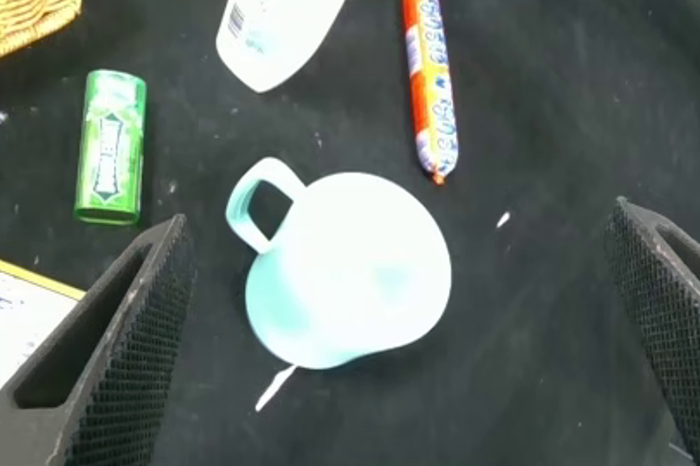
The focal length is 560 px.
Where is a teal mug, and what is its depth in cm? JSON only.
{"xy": [348, 283], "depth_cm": 23.0}
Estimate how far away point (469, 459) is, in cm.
32.3
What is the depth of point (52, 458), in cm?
6.5
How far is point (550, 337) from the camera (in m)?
0.382
